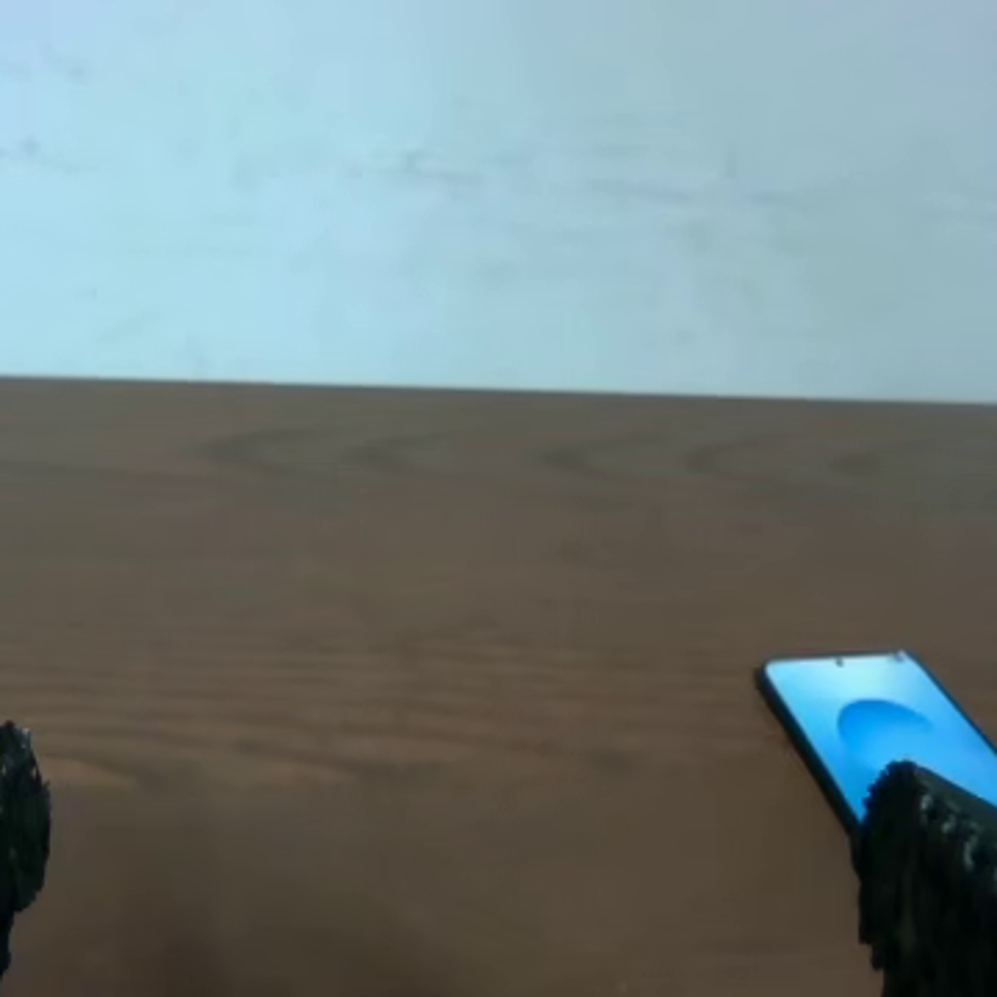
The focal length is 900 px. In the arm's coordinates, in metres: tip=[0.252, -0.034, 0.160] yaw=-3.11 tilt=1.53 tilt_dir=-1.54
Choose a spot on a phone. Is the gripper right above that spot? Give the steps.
Phone: pixel (868, 710)
Spot straight below the gripper: below the picture
Gap right in the picture ≈ 0.182 m
Gap up in the picture ≈ 0.208 m
Picture right, in the arm's axes = (cos(yaw), sin(yaw)) = (cos(-3.11), sin(-3.11)) = (-1.000, -0.032)
Picture up, in the arm's axes = (-sin(yaw), cos(yaw)) = (0.032, -1.000)
Move = gap right × picture right + gap up × picture up = 0.182 × (-1.000, -0.032) + 0.208 × (0.032, -1.000) = (-0.175, -0.214) m
Goal = tip + move = (0.252, -0.034) + (-0.175, -0.214) = (0.077, -0.248) m
Length of the move = √((-0.175)² + (-0.214)²) = 0.276 m
Lined up (within 0.02 m)? 0.276 ≥ 0.02, so no
